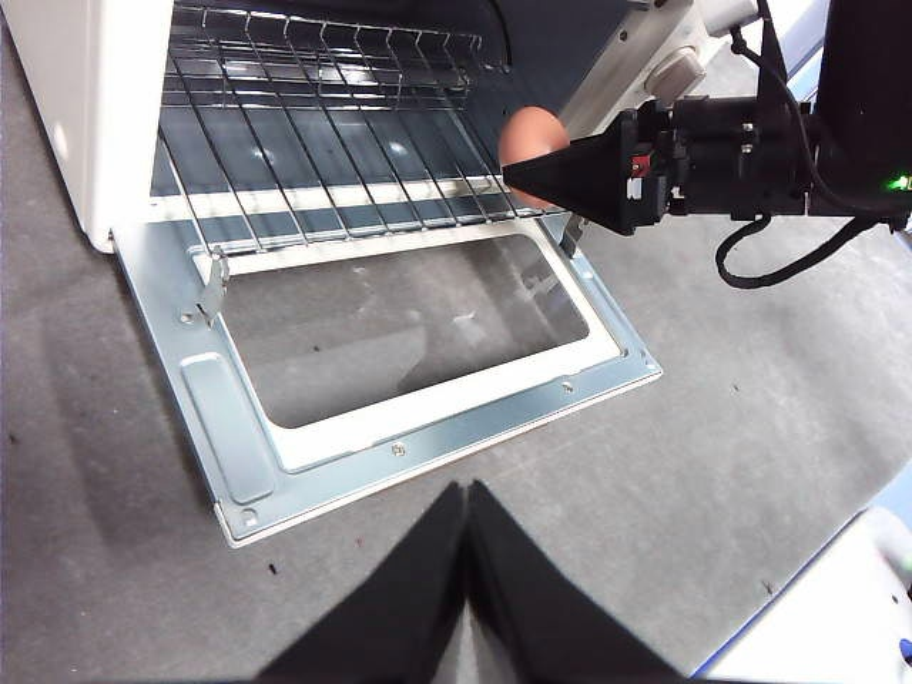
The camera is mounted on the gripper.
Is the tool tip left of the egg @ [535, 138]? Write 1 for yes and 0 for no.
1

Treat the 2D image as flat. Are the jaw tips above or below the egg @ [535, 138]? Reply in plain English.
The jaw tips appear below the egg @ [535, 138] in the 2D image.

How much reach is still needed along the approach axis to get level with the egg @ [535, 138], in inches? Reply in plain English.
The egg @ [535, 138]: 12 inches.

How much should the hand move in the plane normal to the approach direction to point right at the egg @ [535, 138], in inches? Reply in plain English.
You'd move 2 inches right and 2 inches up.

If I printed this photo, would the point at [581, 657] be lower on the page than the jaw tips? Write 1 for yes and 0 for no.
1.

